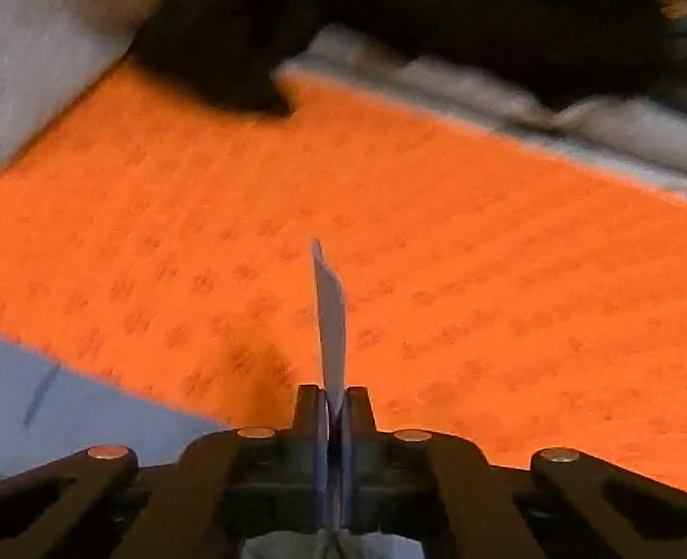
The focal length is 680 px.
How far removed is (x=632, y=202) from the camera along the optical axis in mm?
372

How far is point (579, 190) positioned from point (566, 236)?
0.143 ft

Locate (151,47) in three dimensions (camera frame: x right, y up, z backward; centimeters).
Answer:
(-10.4, 12.5, -34.2)

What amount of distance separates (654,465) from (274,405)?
16.2cm

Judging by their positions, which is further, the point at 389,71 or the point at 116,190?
the point at 389,71

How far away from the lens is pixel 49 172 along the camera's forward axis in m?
0.301

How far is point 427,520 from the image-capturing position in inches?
3.52

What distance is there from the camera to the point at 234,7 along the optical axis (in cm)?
30.6

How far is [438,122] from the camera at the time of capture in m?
0.381

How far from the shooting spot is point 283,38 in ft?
1.188

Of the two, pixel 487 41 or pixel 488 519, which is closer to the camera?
pixel 488 519

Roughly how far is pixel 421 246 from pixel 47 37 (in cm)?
21.1

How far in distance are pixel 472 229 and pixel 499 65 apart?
108 mm

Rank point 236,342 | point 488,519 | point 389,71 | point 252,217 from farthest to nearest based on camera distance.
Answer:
point 389,71
point 252,217
point 236,342
point 488,519

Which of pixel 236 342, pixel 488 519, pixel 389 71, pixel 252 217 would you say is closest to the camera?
pixel 488 519

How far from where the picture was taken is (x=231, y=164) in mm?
327

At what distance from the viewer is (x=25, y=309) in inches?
9.95

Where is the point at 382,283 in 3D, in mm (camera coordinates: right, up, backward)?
(17, -2, -298)

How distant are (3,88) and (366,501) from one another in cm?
27.9

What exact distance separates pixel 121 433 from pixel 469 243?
7.27 inches

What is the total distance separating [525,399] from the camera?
273 millimetres

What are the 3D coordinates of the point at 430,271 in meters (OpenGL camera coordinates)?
(0.040, 0.003, -0.308)
